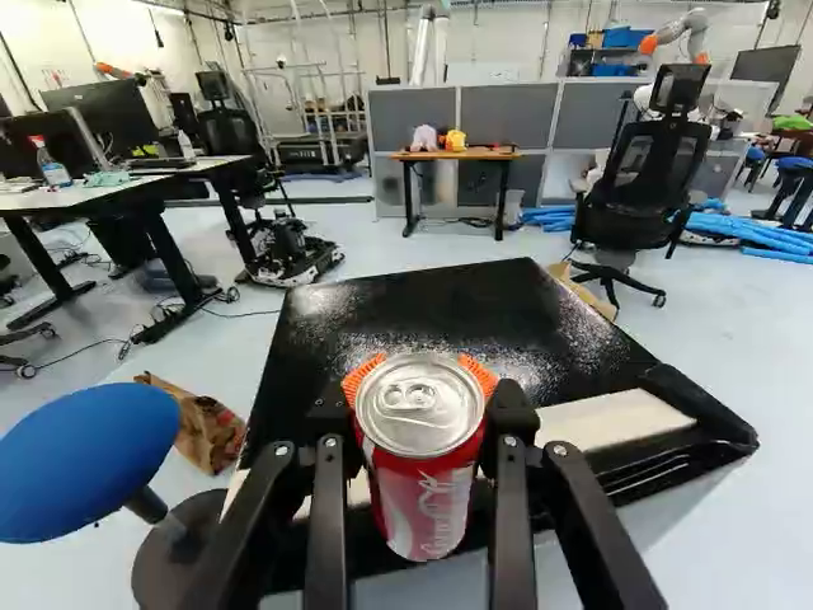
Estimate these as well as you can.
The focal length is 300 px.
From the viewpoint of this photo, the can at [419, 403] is 0.130 m away.
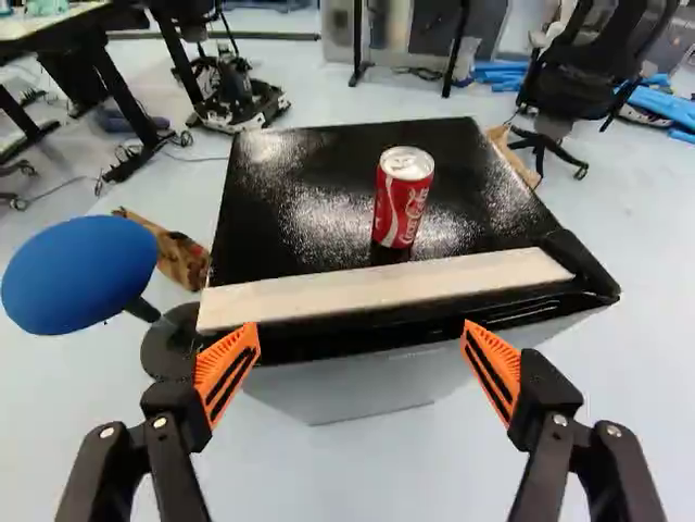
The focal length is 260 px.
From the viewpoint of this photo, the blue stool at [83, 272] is 0.521 m away.
